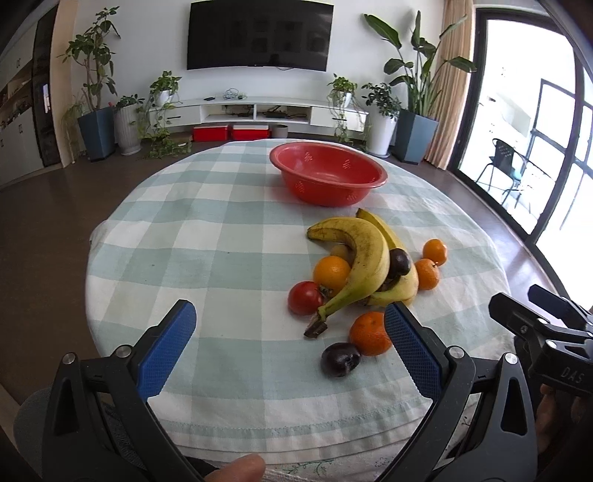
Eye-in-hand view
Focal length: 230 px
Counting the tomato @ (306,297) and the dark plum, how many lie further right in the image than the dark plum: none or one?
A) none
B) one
A) none
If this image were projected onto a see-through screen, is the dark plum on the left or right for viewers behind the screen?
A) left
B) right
A) left
